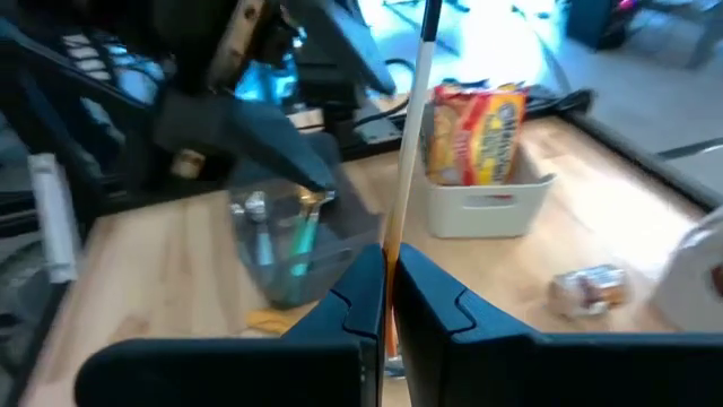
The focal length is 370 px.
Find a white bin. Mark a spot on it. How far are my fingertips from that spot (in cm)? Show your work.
Where the fingertips would meet: pixel (395, 264), depth ≈ 10.9 cm
White bin: pixel (490, 210), depth ≈ 38.8 cm
Ahead = object depth - fingertip depth = 38.8 - 10.9 = 27.9 cm
Right of the fingertips ≈ 12.8 cm
Down from the fingertips ≈ -0.9 cm
Straight-line distance = √(ahead² + right² + down²) = √(27.9² + 12.8² + (-0.9)²) = 30.7 cm
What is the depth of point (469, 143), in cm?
45.1
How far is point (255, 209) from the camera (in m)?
0.461
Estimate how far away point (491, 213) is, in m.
0.389
